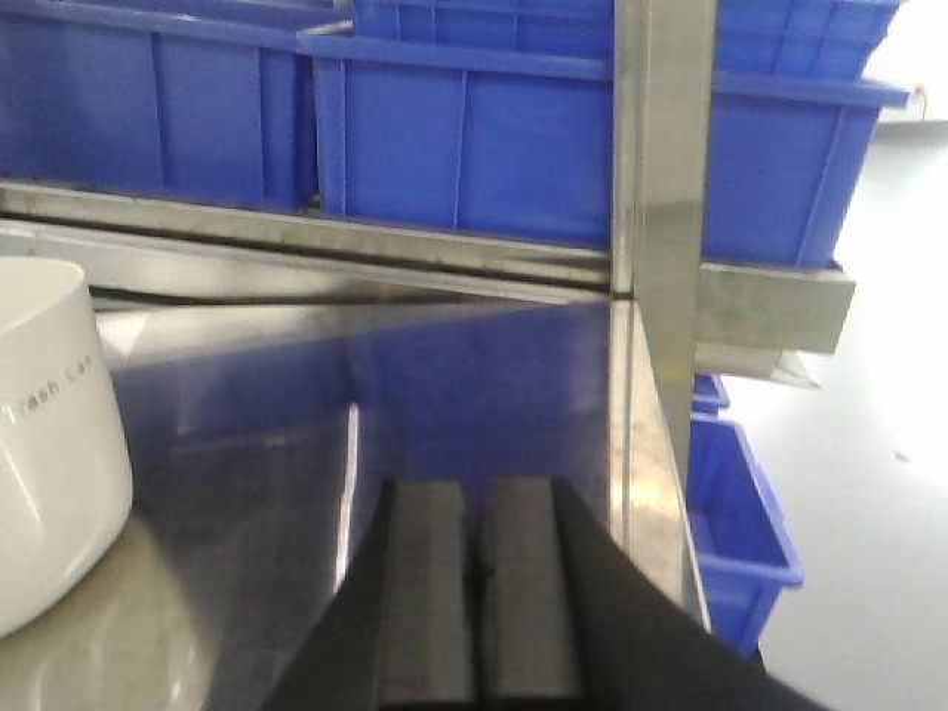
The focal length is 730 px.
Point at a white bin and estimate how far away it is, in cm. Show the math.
Location: (45, 459)
Endpoints: (66, 261), (66, 593)
Size in the image = 593 − 261 = 332 px
Real size ≈ 13.3 cm
Distance from the camera = focal length × real size ÷ size in the image = 730 × 13.3 ÷ 332 = 29.2 cm
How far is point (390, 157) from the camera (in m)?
0.595
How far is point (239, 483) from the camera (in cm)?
35.4
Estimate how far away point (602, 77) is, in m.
0.535
